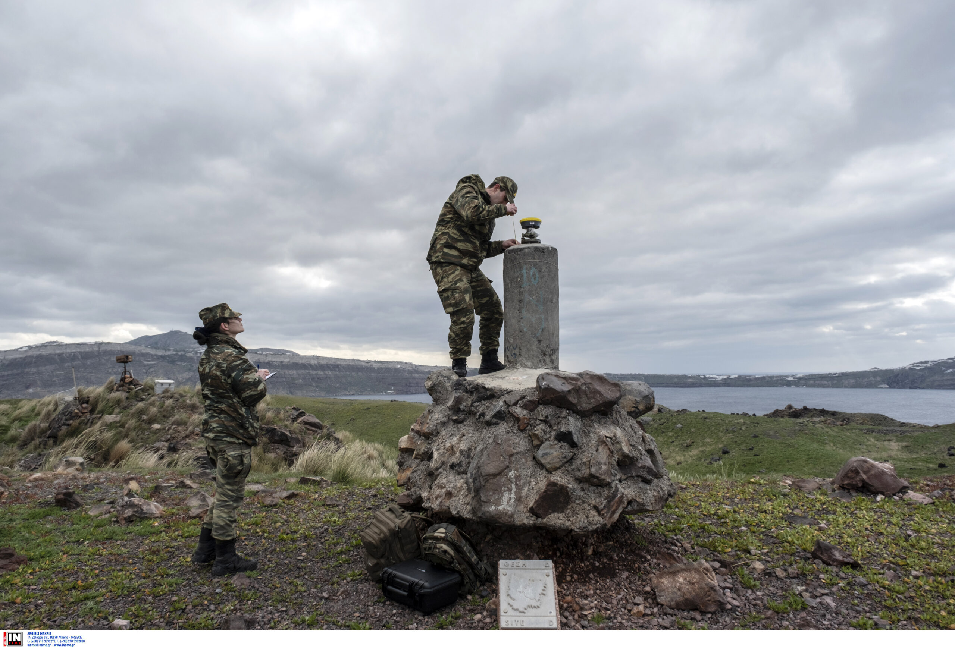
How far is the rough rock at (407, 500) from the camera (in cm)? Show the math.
Opposite edges: (395, 502), (423, 502)
Physical size: about 31.1 cm
Size in the image = 423 - 395 = 28 px
Focal length: about 500 px
Depth = focal length * physical size / size in the image = 500 * 31.1 / 28 = 555.4 cm
